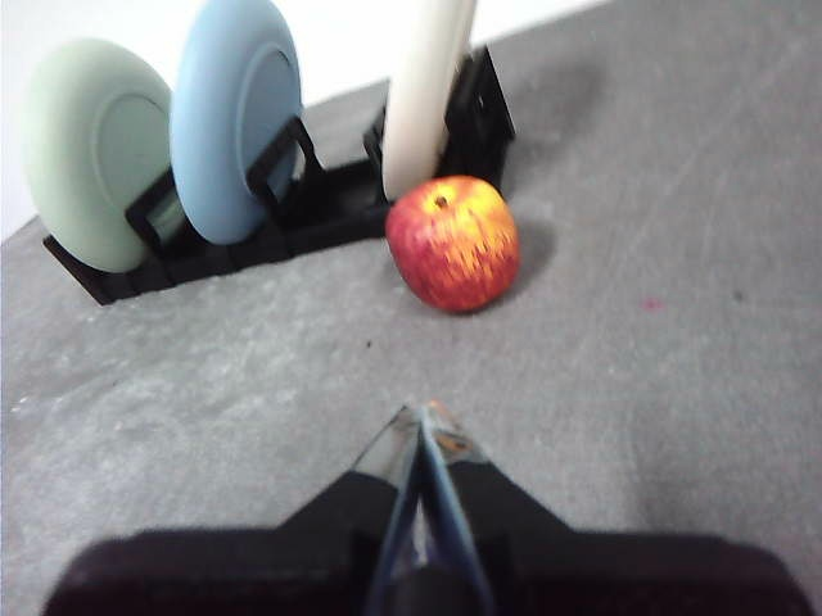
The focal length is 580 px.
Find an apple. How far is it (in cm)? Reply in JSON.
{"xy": [452, 230], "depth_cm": 29.3}
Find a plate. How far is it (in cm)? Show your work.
Pixel: (95, 112)
Endpoints: (92, 265), (97, 40)
Span in the image = sqrt((97 - 92)^2 + (265 - 40)^2) = 225 px
Real span ≈ 18.2 cm
Depth = focal length * real span / span in the image = 580 * 18.2 / 225 = 46.9 cm
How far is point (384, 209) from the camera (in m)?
0.424
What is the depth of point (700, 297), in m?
0.272
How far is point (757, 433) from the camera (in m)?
0.213
